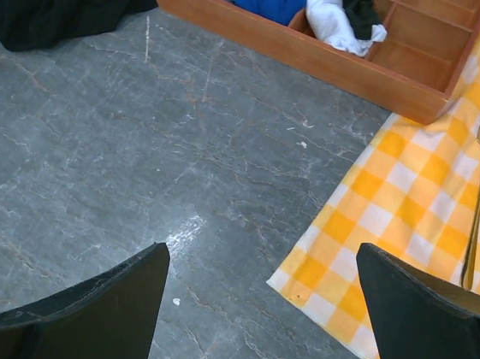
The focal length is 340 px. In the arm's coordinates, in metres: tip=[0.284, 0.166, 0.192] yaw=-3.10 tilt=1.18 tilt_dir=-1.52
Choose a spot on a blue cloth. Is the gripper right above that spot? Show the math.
Blue cloth: at (281, 12)
Spot straight below the gripper: (265, 285)
Gap right in the image ≈ 0.016 m
Gap up in the image ≈ 0.274 m
Image right, in the arm's axes = (cos(yaw), sin(yaw)) = (cos(-3.10), sin(-3.10)) = (-0.999, -0.042)
Image up, in the arm's axes = (-sin(yaw), cos(yaw)) = (0.042, -0.999)
Move = gap right × image right + gap up × image up = 0.016 × (-0.999, -0.042) + 0.274 × (0.042, -0.999) = (-0.004, -0.274) m
Goal = tip + move = (0.284, 0.166) + (-0.004, -0.274) = (0.280, -0.108) m
Distance to move = √((-0.004)² + (-0.274)²) = 0.274 m
Lined up (within 0.02 m)? 0.274 ≥ 0.02, so no
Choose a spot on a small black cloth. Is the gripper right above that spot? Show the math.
Small black cloth: at (360, 13)
Spot straight below the gripper: (265, 285)
Gap right in the image ≈ 0.097 m
Gap up in the image ≈ 0.264 m
Image right, in the arm's axes = (cos(yaw), sin(yaw)) = (cos(-3.10), sin(-3.10)) = (-0.999, -0.042)
Image up, in the arm's axes = (-sin(yaw), cos(yaw)) = (0.042, -0.999)
Move = gap right × image right + gap up × image up = 0.097 × (-0.999, -0.042) + 0.264 × (0.042, -0.999) = (-0.086, -0.268) m
Goal = tip + move = (0.284, 0.166) + (-0.086, -0.268) = (0.198, -0.102) m
Distance to move = √((-0.086)² + (-0.268)²) = 0.281 m
Lined up (within 0.02 m)? 0.281 ≥ 0.02, so no
